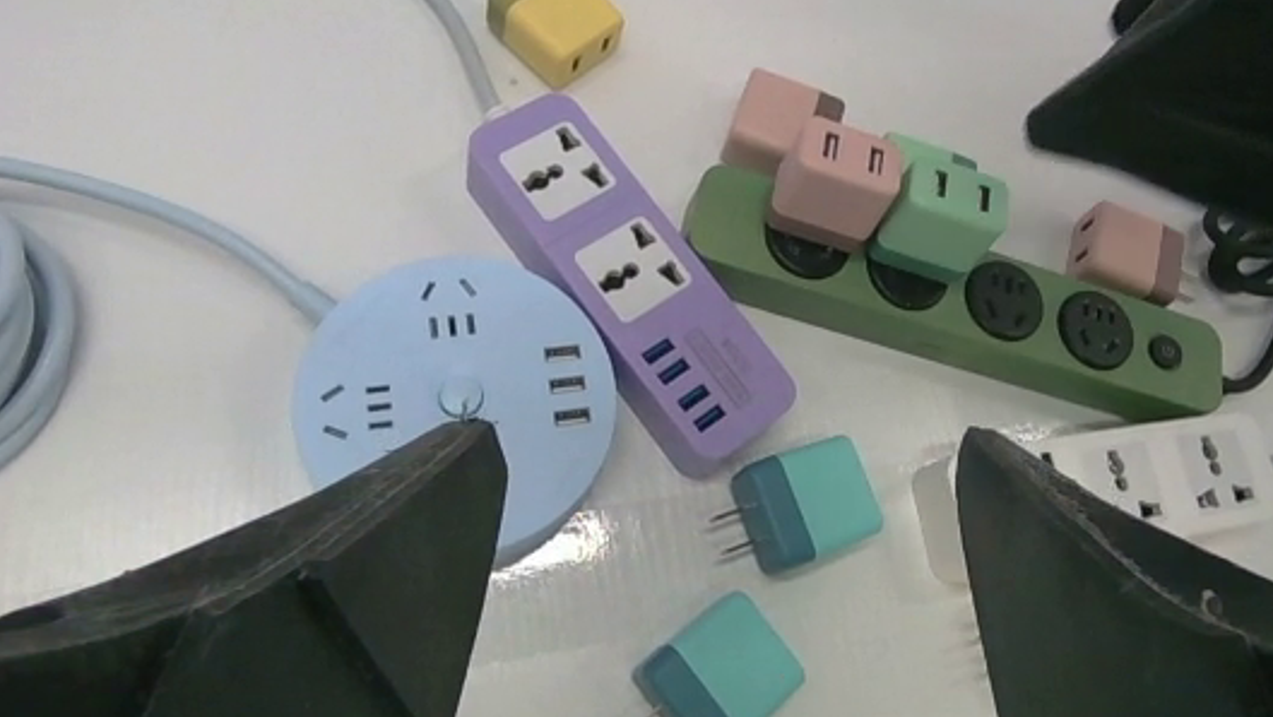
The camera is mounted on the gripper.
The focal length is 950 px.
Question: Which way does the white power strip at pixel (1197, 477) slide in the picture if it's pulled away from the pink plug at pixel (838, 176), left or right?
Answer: right

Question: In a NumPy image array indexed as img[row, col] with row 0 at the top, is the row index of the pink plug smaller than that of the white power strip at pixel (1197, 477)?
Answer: yes

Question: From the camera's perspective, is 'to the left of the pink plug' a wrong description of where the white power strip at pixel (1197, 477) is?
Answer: yes

